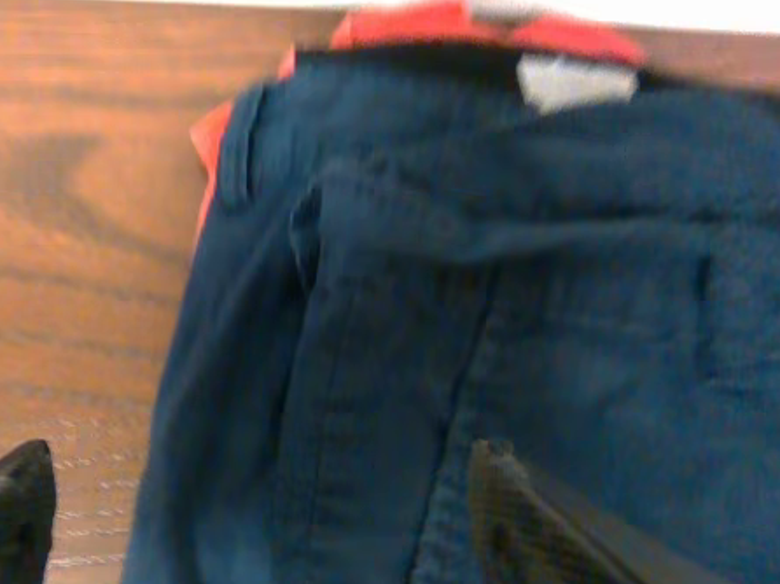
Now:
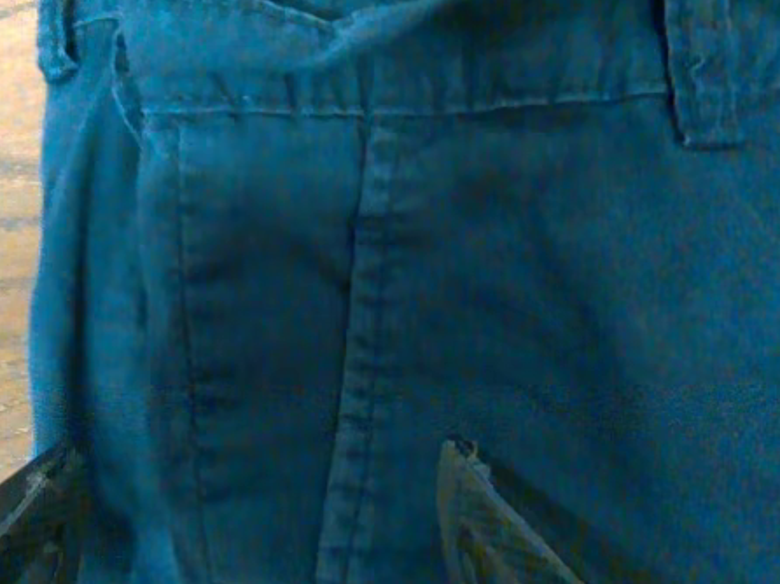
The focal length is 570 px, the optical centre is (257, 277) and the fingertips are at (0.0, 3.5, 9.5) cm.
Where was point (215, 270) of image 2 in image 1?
[352, 404]
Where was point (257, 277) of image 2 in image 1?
[382, 415]
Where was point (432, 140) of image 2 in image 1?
[531, 333]
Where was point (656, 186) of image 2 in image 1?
[684, 407]
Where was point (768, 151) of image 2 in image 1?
[767, 401]
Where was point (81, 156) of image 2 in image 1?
[250, 285]
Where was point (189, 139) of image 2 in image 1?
[361, 300]
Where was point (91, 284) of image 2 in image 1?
[235, 388]
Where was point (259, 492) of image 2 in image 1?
out of view
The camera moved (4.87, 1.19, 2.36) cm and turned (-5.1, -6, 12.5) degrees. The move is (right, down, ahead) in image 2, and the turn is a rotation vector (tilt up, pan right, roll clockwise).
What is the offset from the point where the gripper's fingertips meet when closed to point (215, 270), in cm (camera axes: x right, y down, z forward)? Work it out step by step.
Same point in image 1: (352, 404)
Lens distortion: small
Without the rotation = (352, 404) rotated by (5.1, 6, -12.5) degrees = (433, 324)
Parallax in x = 433 − 215 = 218 px
Pixels from centre = 433 − 257 = 176 px
Depth = (focal length × move right − pixels from centre × move ahead) ÷ parallax = (570 × 4.87 − 176 × 2.36) ÷ 218 = (2775.9 − 415.36) ÷ 218 = 2360.54 ÷ 218 = 10.8 cm
Right of the camera = (x − centre x) × depth ÷ focal length = (215 − 257) × 10.8 ÷ 570 = -0.8 cm
Down from the camera = (y − centre y) × depth ÷ focal length = (270 − 277) × 10.8 ÷ 570 = -0.1 cm
From the fingertips = (right, down, depth) − fingertips = (-0.8, -0.1, 10.8) − (0.0, 3.5, 9.5) = (-0.8, -3.6, 1.3) cm
Between the fingers? no
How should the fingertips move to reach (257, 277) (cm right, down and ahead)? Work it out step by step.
Same point in image 1: (382, 415)
Lens distortion: small
Without the rotation = (382, 415) rotated by (5.1, 6, -12.5) degrees = (466, 329)
Parallax in x = 466 − 257 = 209 px
Pixels from centre = 466 − 257 = 209 px
Depth = (focal length × move right − pixels from centre × move ahead) ÷ parallax = (570 × 4.87 − 209 × 2.36) ÷ 209 = (2775.9 − 493.24) ÷ 209 = 2282.66 ÷ 209 = 10.9 cm
Right of the camera = (x − centre x) × depth ÷ focal length = (257 − 257) × 10.9 ÷ 570 = 0.0 cm
Down from the camera = (y − centre y) × depth ÷ focal length = (277 − 277) × 10.9 ÷ 570 = 0.0 cm
From the fingertips = (right, down, depth) − fingertips = (0.0, 0.0, 10.9) − (0.0, 3.5, 9.5) = (0.0, -3.5, 1.4) cm
Between the fingers? no
